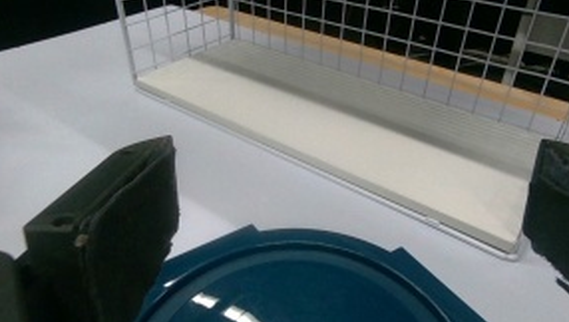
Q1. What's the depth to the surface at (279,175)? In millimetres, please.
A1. 354 mm

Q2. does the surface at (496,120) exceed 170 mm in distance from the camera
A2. yep

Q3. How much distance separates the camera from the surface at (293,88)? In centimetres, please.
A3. 45.2 cm

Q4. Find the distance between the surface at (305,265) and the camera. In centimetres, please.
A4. 19.7 cm

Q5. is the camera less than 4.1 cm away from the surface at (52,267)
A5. nope

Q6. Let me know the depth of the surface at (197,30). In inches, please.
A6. 24.3 in

